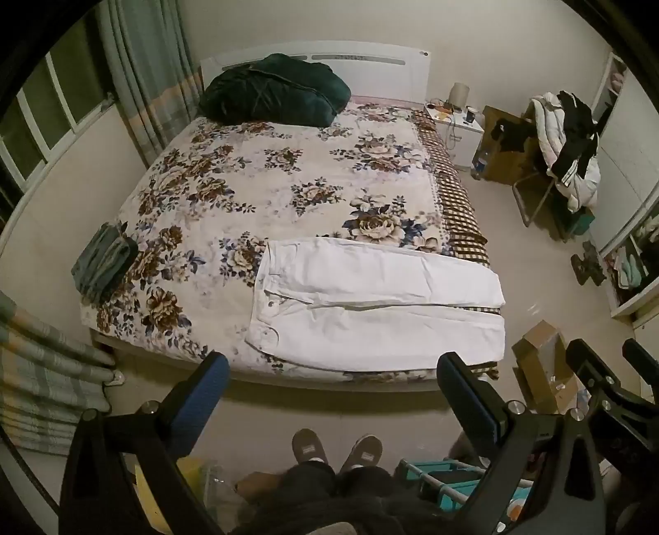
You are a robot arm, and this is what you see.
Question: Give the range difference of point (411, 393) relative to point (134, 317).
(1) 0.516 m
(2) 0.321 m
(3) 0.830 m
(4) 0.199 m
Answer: 2

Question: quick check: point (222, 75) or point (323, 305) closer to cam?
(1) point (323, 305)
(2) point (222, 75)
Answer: 1

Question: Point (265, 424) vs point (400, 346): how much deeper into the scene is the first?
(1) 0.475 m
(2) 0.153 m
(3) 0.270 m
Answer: 3

